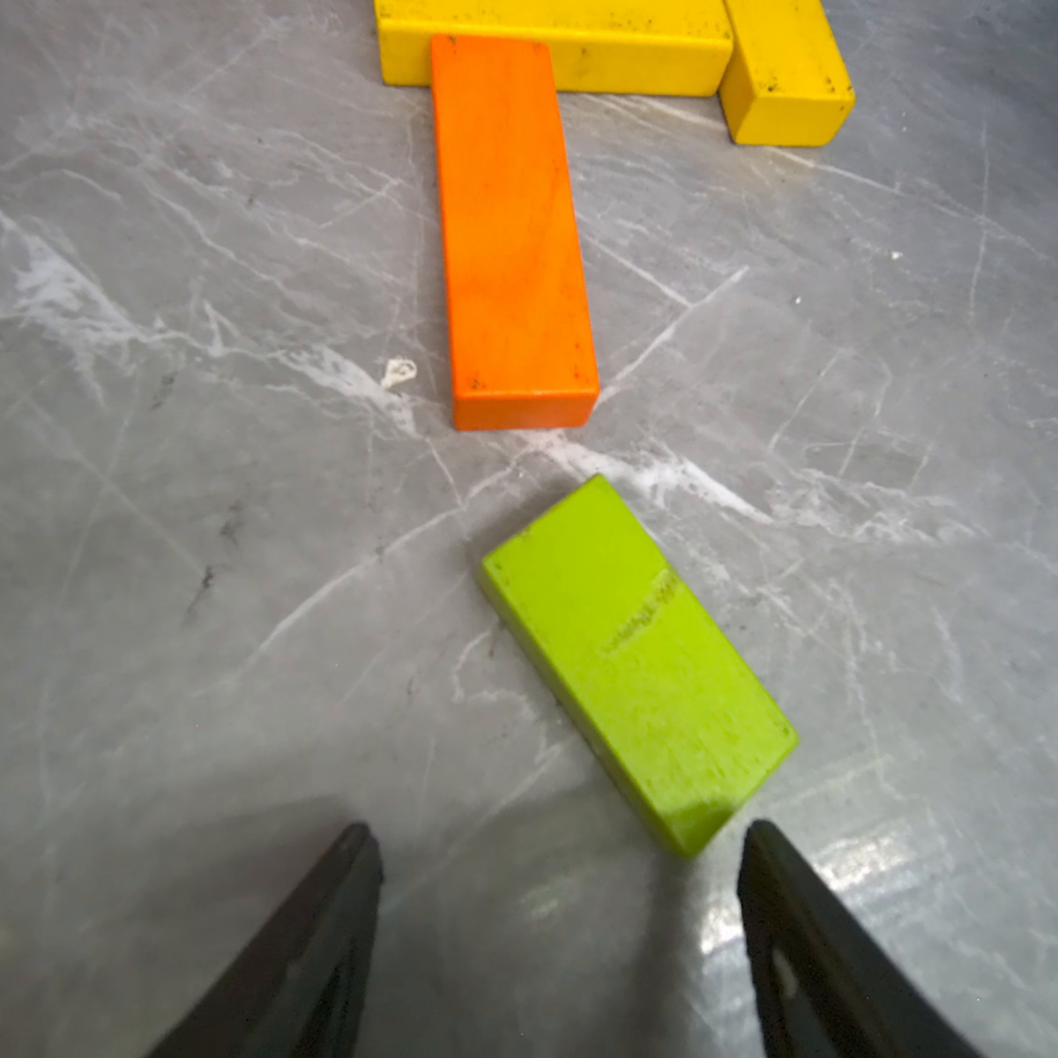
Input: Can you tell whether the green block seen at column 679, row 718 is broader than 53 mm?
Output: No
Input: In terms of depth, which comes first from the camera: the orange block seen at column 525, row 372 or the bright yellow rectangular bar seen at column 785, row 90?
Output: The orange block
Input: dist the green block seen at column 679, row 718 to the bright yellow rectangular bar seen at column 785, row 90?
Output: 149 mm
